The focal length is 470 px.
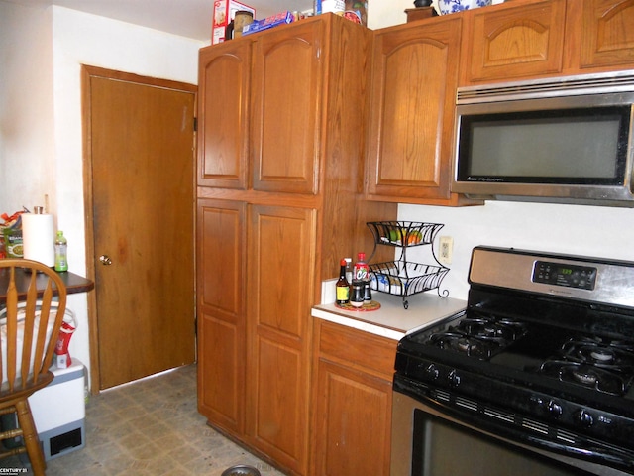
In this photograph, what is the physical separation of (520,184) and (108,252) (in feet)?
7.92

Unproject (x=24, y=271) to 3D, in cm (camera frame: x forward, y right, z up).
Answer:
(249, -154, -18)

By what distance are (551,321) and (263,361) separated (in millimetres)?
1247

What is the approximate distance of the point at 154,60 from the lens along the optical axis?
3057 millimetres

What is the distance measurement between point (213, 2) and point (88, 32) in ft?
2.64

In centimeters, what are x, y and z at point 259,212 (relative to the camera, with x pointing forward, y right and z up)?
(216, -26, 12)

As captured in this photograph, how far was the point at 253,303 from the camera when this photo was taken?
7.29ft

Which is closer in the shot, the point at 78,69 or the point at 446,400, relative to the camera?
the point at 446,400

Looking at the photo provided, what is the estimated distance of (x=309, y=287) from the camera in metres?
1.98

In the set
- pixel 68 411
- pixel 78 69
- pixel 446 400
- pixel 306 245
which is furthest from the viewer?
pixel 78 69

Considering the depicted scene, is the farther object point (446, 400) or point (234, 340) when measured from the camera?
point (234, 340)

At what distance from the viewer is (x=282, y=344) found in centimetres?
211

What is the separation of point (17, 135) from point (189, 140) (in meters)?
1.16

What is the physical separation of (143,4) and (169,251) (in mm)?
1516

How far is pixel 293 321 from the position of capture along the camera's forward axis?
205 centimetres

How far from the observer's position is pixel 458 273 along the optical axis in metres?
2.16

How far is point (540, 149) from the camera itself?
1.61 metres

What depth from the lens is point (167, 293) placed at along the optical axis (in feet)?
10.7

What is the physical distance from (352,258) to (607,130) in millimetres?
1063

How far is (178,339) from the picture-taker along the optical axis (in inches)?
133

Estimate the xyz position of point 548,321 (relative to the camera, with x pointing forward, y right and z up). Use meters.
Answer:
(1.84, 0.90, -0.33)

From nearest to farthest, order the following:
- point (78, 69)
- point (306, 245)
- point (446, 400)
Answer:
point (446, 400) < point (306, 245) < point (78, 69)

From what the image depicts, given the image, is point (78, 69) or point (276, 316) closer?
point (276, 316)
